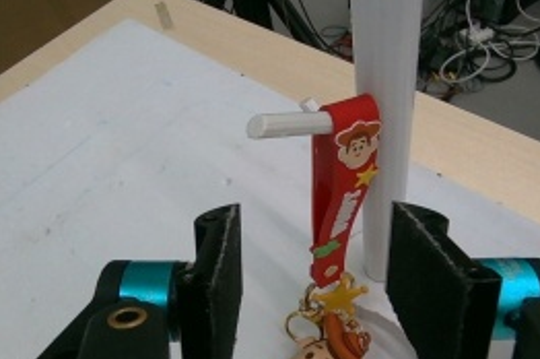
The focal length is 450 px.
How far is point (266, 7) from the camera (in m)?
1.324
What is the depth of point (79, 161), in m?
0.374
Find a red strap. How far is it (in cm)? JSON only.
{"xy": [345, 149], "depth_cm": 14.4}
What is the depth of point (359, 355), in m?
0.223
